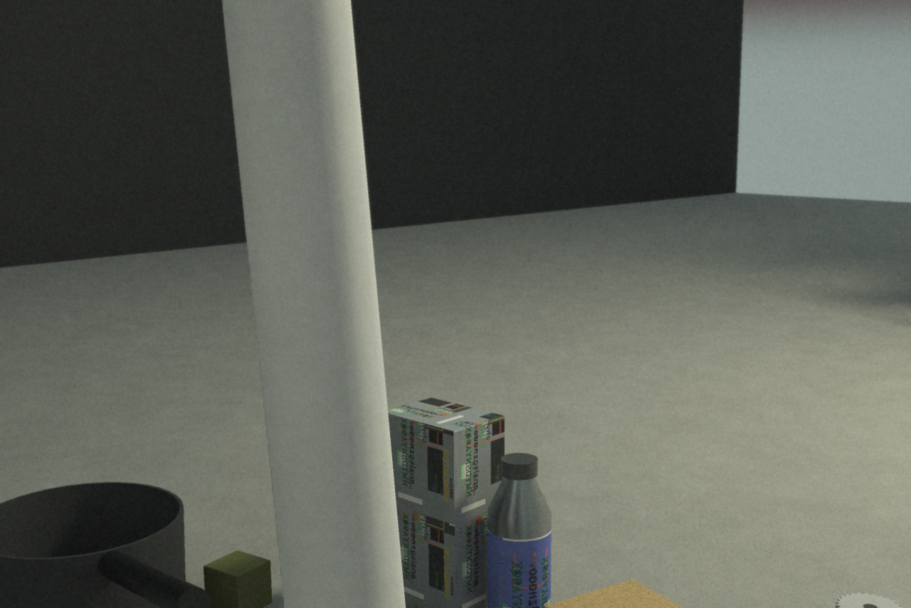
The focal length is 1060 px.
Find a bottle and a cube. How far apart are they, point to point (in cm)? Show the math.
Bottle: at (519, 537), depth ≈ 84.8 cm
Cube: at (238, 581), depth ≈ 89.5 cm
Difference in the image plane ≈ 23.8 cm
Depth difference = 89.5 − 84.8 = 4.7 cm
Straight-line distance = √(difference in the image plane² + depth difference²) = √(23.8² + 4.7²) = 24.3 cm
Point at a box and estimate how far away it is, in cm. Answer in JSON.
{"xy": [445, 499], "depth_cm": 86.8}
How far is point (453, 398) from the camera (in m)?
1.596
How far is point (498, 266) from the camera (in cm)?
295.0
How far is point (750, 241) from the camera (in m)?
3.461
